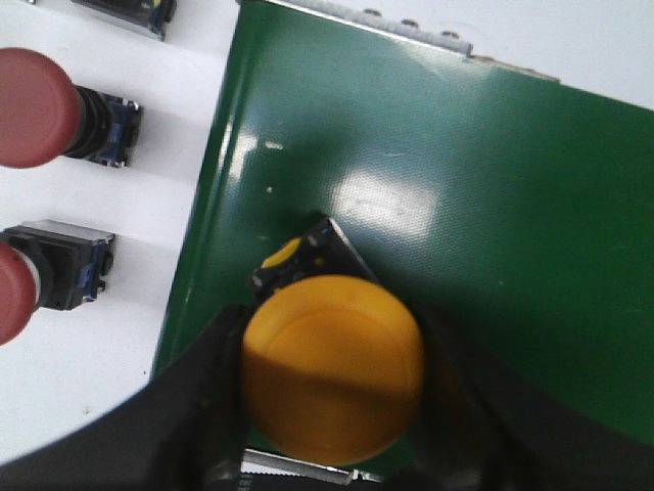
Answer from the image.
Question: What's the minimum gripper opening that fits around the yellow mushroom-head push button at <334, 357>? In inches, please. Number only.
Answer: 1.4

Question: Quick one: the red button at <39, 99> or the yellow mushroom-head push button at <334, 357>, which is farther out from the camera?
Answer: red button

Question: What is the direct line distance between the red button at <39, 99> and the yellow mushroom-head push button at <334, 357>? In inches, please. Number only.
Answer: 5.1

